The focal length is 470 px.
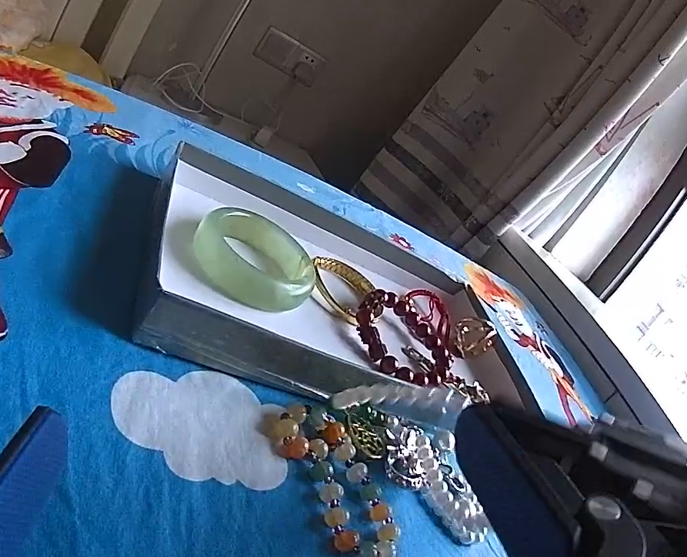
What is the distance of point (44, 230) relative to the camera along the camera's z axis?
0.656ft

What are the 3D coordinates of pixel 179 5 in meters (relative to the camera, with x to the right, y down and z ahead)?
(-0.353, -0.637, 0.919)

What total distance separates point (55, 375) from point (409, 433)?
16.7cm

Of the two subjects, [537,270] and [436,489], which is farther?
[537,270]

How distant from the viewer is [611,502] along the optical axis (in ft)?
0.24

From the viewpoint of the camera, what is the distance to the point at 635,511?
0.389 ft

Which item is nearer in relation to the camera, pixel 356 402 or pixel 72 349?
pixel 72 349

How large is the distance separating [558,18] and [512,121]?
28.4cm

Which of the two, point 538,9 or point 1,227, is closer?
point 1,227

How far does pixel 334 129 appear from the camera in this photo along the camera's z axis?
1239mm

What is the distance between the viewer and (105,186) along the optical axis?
0.26 metres

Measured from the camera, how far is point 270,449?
192 millimetres

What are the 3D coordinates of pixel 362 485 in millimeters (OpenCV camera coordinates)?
(11, 94, 202)

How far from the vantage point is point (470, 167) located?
1.00 metres

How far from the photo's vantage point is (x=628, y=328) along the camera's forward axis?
3.591 ft

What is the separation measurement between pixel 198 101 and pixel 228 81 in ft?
0.45

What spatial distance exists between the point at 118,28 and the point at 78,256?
3.060 feet
